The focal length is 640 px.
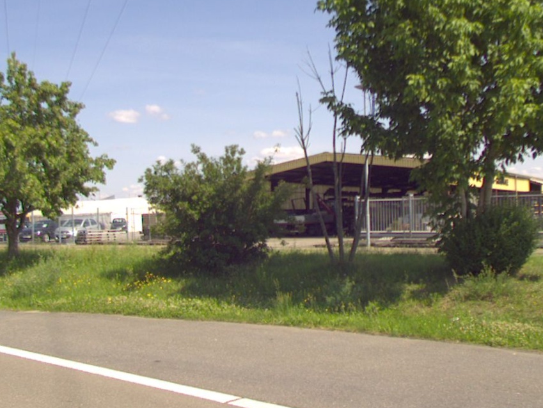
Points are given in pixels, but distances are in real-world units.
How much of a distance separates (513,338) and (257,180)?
694 centimetres

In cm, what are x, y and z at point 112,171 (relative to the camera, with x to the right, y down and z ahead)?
(-426, -83, 1694)

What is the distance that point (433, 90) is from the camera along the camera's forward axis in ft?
32.1

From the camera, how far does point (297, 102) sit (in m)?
12.8

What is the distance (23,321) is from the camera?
11.2 metres

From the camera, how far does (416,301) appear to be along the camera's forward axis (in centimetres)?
1101

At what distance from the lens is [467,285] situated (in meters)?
11.2

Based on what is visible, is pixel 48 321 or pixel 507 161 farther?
pixel 507 161

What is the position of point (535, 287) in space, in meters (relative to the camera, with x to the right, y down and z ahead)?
(4.38, 1.35, 10.75)

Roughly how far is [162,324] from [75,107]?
10.2 metres

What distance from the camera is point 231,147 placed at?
14.6 metres

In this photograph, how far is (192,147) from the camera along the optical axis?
42.2ft

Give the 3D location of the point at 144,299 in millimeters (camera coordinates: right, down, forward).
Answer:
(-2659, 1947, 13206)

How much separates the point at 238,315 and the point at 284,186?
540 centimetres

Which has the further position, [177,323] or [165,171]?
[165,171]

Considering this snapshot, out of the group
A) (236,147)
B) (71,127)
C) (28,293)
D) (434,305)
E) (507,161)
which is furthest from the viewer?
(71,127)

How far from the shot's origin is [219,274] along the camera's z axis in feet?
45.2

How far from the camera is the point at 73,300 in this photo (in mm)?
12933

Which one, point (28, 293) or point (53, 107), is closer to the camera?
point (28, 293)

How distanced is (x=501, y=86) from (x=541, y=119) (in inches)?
44.4

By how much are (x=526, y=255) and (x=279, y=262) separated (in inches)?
211

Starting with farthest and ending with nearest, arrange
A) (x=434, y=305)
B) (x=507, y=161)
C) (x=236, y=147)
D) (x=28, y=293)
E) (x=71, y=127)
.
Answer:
(x=71, y=127)
(x=236, y=147)
(x=28, y=293)
(x=507, y=161)
(x=434, y=305)

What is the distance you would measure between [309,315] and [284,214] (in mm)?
3950
